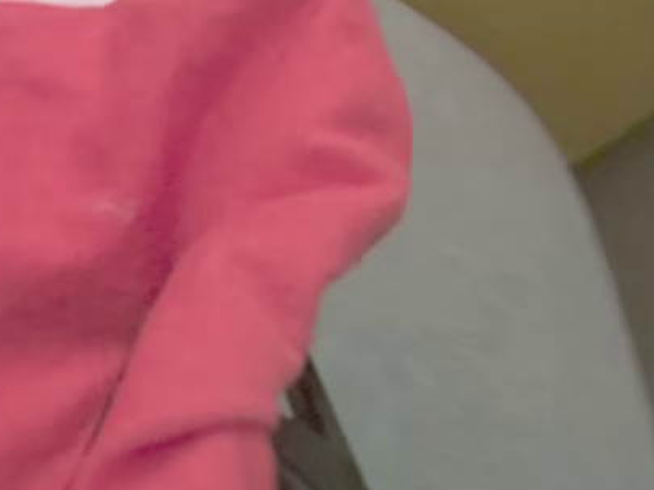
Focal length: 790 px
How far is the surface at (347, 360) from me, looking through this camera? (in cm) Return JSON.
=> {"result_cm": 21.3}
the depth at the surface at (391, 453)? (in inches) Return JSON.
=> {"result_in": 8.1}
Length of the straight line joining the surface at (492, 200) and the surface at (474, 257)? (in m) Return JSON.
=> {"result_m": 0.042}
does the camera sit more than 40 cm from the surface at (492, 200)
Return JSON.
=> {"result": false}
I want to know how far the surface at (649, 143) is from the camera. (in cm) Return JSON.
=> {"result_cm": 59.4}
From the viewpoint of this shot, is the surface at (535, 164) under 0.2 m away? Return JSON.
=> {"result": false}
